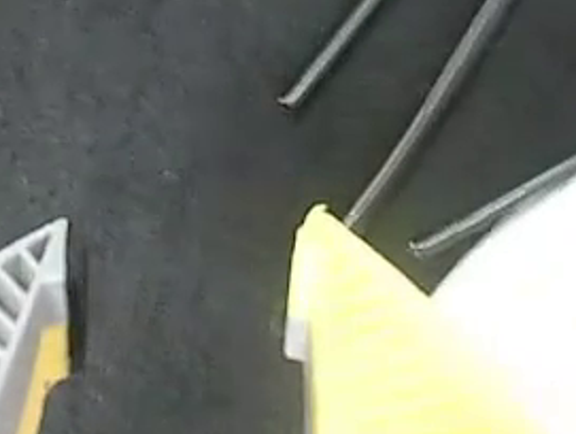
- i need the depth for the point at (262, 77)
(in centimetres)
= 16.8
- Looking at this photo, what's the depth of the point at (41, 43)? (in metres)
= 0.161
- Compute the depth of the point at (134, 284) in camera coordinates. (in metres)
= 0.174
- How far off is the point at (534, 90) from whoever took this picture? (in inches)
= 6.9
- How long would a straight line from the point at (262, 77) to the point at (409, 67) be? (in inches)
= 1.0
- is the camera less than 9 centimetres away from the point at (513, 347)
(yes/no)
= No
